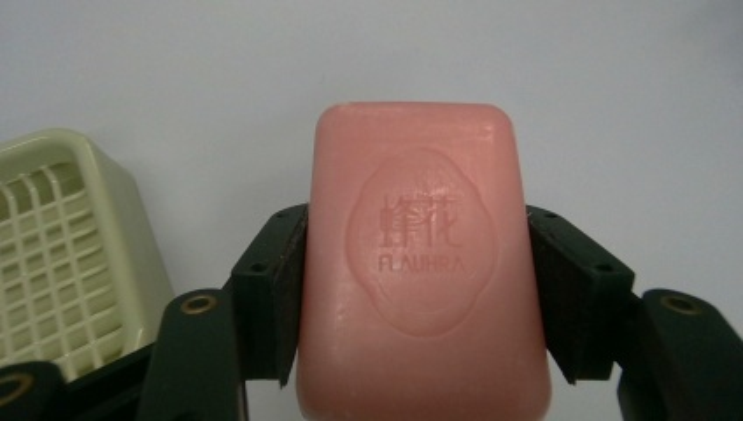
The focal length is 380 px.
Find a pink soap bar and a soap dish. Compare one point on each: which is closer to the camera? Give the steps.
Pink soap bar: pixel (421, 339), depth ≈ 6.9 cm
Soap dish: pixel (86, 293), depth ≈ 14.9 cm
Depths: 6.9 < 14.9
Answer: pink soap bar
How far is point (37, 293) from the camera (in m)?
0.15
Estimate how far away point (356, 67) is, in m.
0.23
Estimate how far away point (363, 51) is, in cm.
23.5
